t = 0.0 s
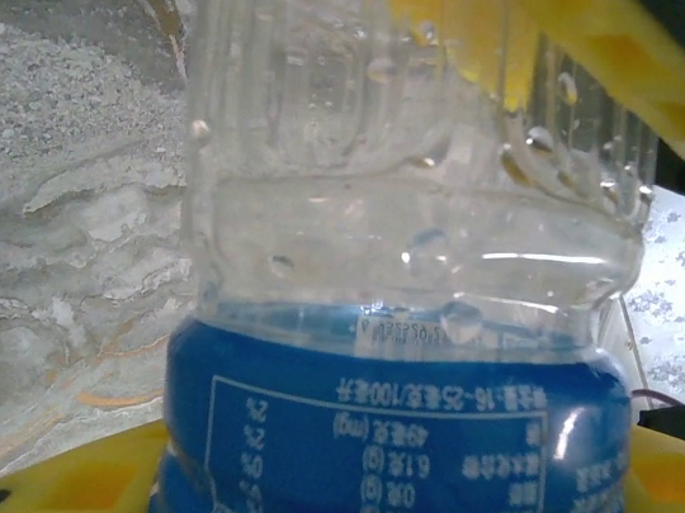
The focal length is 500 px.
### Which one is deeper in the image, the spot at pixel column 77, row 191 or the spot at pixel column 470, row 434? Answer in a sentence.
That's the spot at pixel column 77, row 191.

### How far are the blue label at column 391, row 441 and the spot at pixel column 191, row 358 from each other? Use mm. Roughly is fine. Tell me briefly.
About 29 mm apart.

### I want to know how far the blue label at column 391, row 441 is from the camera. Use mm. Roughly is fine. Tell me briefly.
About 53 mm from the camera.

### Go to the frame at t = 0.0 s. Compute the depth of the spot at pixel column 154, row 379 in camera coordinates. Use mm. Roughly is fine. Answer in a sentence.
The spot at pixel column 154, row 379 sits about 179 mm away.

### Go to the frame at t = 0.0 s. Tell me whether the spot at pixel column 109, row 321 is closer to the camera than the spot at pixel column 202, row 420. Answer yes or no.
No

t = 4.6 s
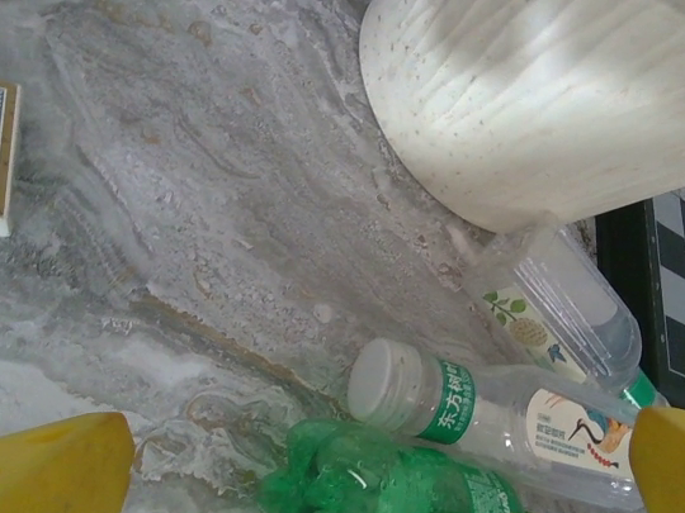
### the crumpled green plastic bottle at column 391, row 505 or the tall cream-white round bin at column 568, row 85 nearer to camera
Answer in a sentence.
That's the crumpled green plastic bottle.

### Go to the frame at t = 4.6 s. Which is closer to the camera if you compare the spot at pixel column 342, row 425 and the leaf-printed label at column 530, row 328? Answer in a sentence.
The spot at pixel column 342, row 425 is closer.

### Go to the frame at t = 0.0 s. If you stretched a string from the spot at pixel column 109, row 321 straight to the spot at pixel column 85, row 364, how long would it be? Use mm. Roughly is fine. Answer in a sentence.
My estimate is 15 mm.

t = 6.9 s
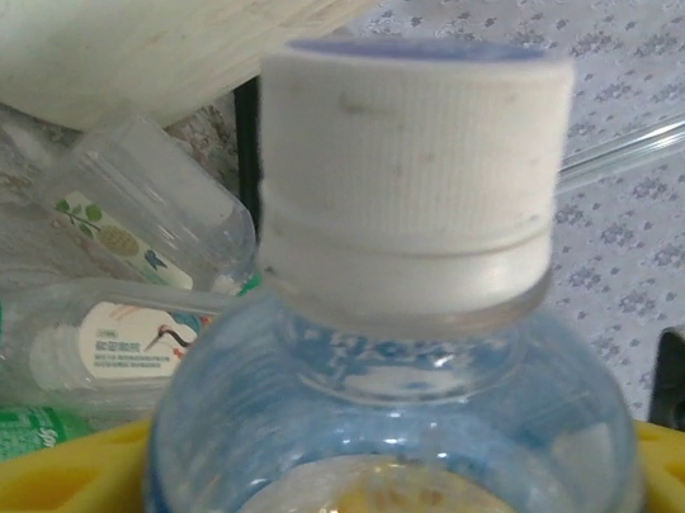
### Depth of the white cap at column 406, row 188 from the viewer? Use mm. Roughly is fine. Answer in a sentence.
I'd estimate 62 mm.

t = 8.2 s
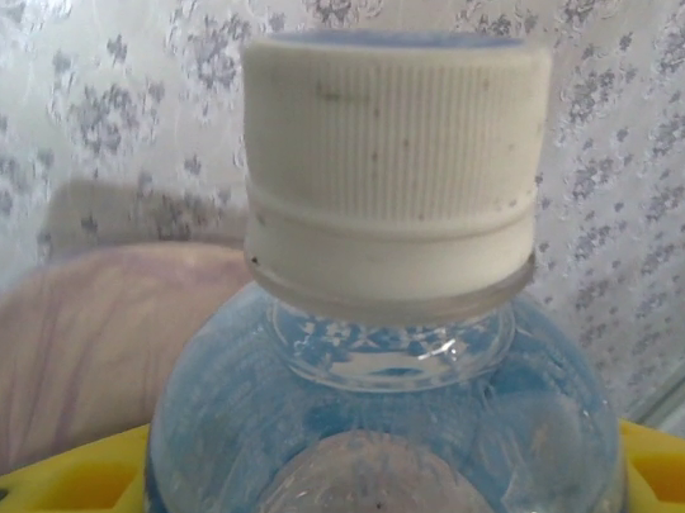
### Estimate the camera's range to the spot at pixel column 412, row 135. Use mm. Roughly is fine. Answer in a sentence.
It's 67 mm away.

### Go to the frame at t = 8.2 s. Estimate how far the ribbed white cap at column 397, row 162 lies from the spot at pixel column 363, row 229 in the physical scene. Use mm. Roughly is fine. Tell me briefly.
About 11 mm apart.

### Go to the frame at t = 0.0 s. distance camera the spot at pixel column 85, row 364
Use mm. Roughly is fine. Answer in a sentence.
Its depth is about 164 mm.

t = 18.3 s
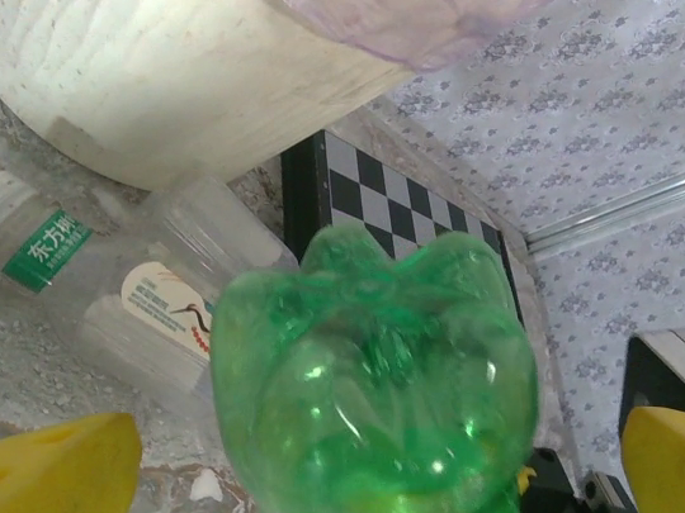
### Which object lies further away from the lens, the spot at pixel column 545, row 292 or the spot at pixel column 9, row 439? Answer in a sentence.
That's the spot at pixel column 545, row 292.

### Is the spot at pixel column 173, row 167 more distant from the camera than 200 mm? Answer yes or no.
Yes

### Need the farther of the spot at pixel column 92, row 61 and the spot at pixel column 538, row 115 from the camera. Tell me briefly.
Farther: the spot at pixel column 538, row 115

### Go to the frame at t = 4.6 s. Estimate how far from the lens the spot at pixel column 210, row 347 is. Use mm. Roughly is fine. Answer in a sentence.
It's 228 mm away.

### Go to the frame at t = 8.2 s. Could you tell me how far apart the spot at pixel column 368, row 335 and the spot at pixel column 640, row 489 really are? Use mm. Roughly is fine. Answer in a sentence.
They're about 41 mm apart.

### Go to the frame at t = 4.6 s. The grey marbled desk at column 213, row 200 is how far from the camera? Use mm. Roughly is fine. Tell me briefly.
Around 249 mm.

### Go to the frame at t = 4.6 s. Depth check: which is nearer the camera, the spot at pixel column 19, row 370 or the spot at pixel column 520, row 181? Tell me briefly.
the spot at pixel column 19, row 370

